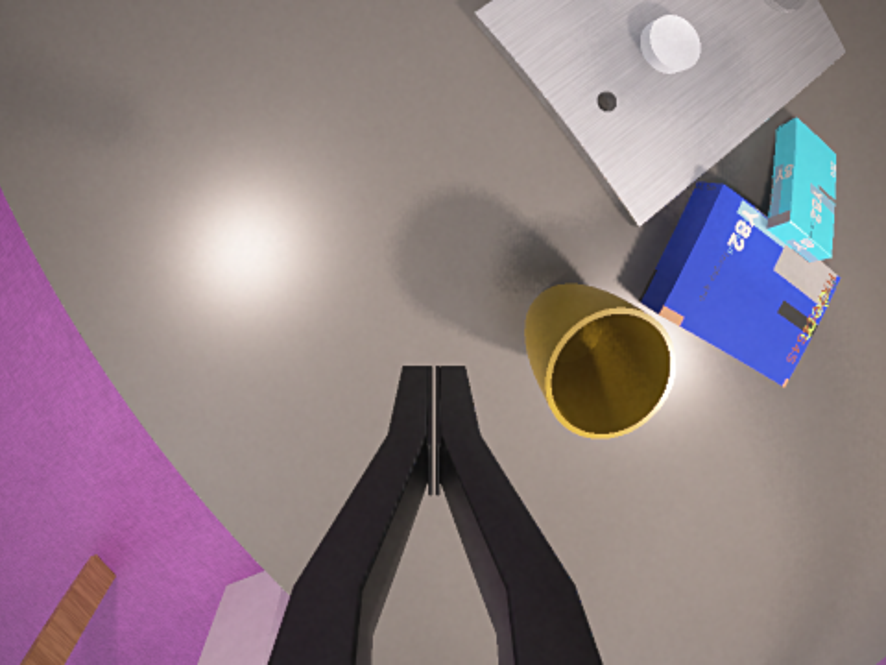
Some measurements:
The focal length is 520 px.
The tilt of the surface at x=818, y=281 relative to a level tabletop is 0°.
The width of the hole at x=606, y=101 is 11 millimeters.
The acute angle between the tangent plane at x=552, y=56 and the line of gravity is 90°.
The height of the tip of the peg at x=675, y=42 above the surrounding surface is 13 millimeters.
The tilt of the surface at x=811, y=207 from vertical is 65°.
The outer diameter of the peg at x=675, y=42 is 30 millimeters.
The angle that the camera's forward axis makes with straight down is 18°.
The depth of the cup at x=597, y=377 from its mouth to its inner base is 73 millimeters.
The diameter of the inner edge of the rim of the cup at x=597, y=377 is 56 millimeters.
